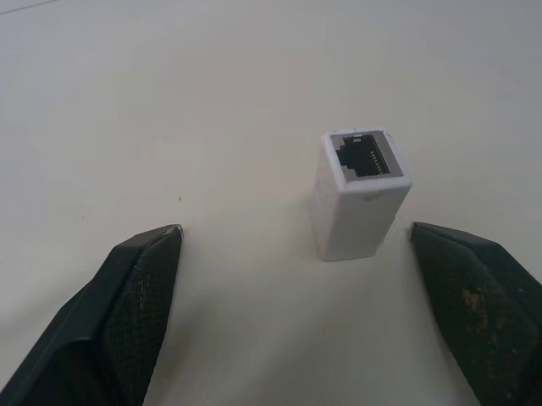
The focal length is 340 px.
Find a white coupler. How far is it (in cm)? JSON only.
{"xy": [359, 193], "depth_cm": 8.0}
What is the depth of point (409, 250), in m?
0.105
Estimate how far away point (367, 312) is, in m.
0.095
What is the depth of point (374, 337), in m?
0.090
